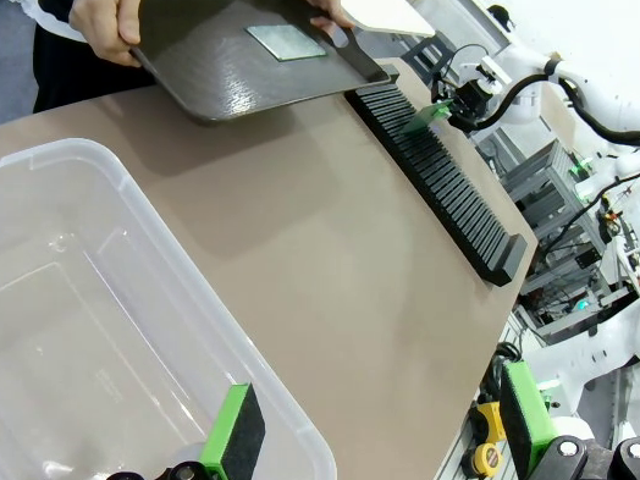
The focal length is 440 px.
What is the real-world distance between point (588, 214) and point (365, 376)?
267.6 cm

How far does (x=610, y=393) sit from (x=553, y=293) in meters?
0.913

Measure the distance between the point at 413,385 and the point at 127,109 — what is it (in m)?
0.494

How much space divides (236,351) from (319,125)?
1.578 ft

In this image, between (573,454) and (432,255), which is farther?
(432,255)

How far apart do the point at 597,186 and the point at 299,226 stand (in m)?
2.852

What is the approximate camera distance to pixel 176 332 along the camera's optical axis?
1.142 ft

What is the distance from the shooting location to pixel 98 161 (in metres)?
0.307

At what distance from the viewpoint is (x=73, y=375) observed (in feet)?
1.014

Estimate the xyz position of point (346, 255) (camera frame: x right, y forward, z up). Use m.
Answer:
(0.035, 0.588, -0.021)

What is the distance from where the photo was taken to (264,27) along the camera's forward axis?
60.6cm

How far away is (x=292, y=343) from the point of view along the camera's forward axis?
462mm

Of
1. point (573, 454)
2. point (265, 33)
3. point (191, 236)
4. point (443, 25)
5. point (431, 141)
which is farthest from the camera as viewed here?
point (443, 25)

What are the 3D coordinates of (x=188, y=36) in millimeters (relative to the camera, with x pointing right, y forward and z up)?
(-162, 491, 252)

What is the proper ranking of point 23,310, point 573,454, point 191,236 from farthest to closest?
point 191,236, point 23,310, point 573,454

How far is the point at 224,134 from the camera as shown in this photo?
55.4 cm

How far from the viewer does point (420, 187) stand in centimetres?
79.3

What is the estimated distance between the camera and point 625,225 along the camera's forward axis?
8.700 feet

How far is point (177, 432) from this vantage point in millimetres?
341

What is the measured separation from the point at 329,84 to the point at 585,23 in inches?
131.53

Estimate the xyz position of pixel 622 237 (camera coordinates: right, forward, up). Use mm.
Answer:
(2074, 2554, 38)

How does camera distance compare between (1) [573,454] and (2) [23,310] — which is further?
(2) [23,310]

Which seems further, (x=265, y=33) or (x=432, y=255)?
(x=432, y=255)
